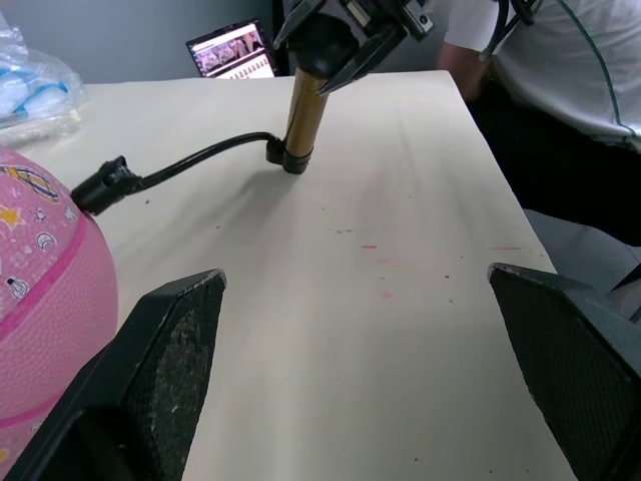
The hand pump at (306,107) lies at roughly 317 mm from the camera.
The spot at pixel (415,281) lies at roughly 282 mm from the camera.
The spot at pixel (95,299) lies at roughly 175 mm from the camera.
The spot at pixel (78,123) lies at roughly 543 mm from the camera.
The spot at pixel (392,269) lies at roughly 293 mm from the camera.
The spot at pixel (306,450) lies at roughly 190 mm from the camera.
